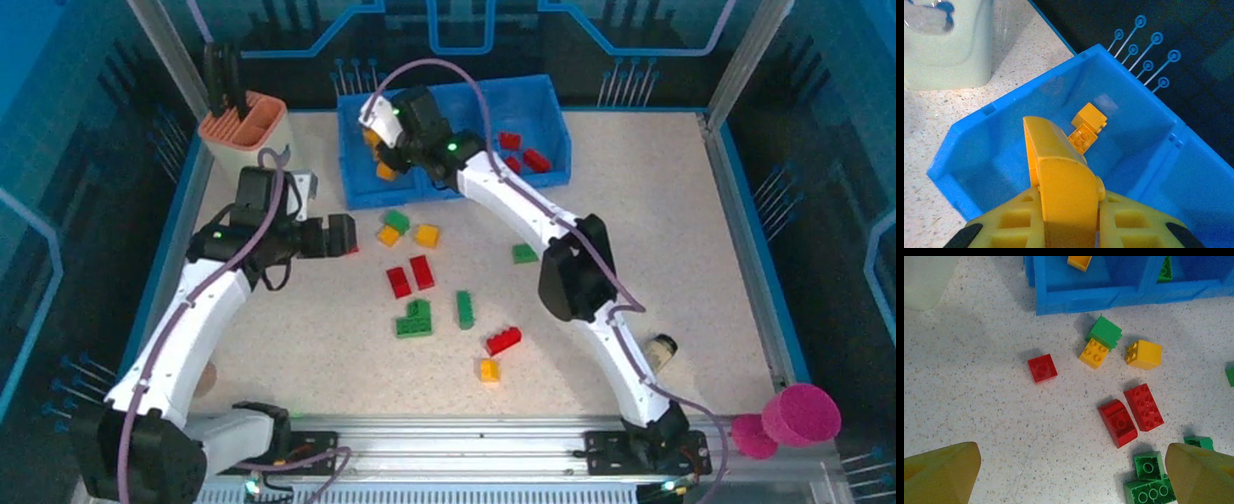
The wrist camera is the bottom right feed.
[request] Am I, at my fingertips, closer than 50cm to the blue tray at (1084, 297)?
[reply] Yes
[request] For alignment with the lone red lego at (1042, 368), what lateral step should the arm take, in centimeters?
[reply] 3.9cm to the left
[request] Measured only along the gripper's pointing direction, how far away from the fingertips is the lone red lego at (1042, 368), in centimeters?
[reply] 17.5cm
